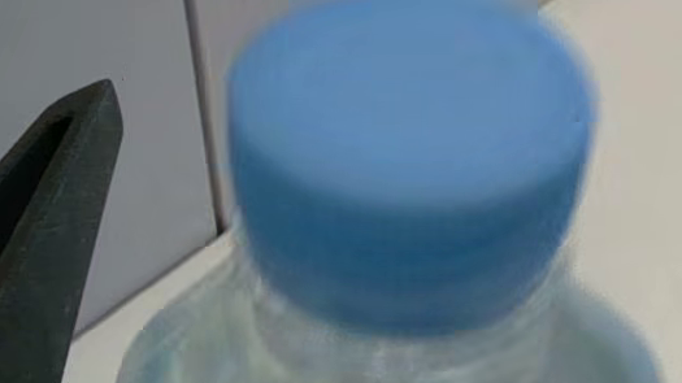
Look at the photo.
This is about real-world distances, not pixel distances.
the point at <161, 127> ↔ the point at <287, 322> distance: 74 millimeters
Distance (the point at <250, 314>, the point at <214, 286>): 18 millimeters
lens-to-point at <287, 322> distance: 273 millimeters
